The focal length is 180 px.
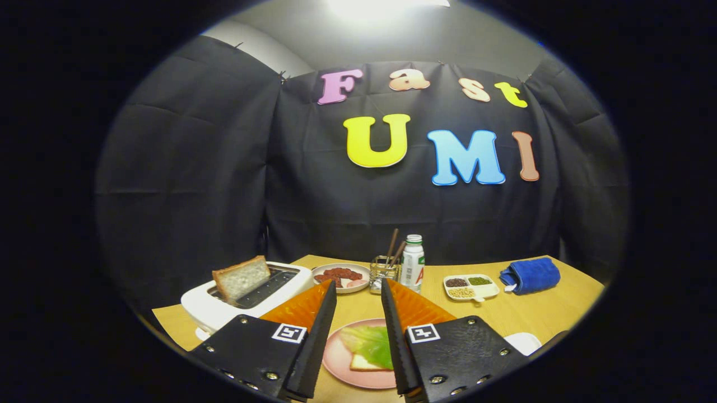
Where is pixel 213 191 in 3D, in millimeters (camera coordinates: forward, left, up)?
(600, 660, 89)

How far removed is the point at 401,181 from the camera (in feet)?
2.49

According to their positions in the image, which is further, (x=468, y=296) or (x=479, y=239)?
(x=479, y=239)

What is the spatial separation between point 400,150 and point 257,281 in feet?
2.48

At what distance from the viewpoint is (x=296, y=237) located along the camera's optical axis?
86.2 centimetres

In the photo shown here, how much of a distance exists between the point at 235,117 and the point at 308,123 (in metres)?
0.41

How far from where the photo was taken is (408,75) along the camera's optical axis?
2.449 feet

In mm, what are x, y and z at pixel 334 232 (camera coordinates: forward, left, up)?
(814, 135, -123)

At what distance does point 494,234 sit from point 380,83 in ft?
3.50

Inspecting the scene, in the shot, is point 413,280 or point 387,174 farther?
point 387,174

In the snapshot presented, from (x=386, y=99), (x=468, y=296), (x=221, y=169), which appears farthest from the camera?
(x=386, y=99)

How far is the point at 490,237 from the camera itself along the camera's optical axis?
664mm

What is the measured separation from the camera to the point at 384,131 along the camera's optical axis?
78.2 centimetres

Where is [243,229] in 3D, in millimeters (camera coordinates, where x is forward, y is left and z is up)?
(763, 594, -116)

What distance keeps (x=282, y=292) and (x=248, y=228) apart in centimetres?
75.5

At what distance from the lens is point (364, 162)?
2.600ft

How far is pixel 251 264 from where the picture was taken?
0.24 meters

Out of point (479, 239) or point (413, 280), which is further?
point (479, 239)

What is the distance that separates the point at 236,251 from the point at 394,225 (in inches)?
29.79

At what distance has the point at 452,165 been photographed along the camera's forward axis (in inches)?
27.97

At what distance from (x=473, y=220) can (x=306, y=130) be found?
952 millimetres

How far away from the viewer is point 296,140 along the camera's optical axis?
33.85 inches

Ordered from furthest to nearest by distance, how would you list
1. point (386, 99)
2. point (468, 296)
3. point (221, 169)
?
point (386, 99)
point (221, 169)
point (468, 296)
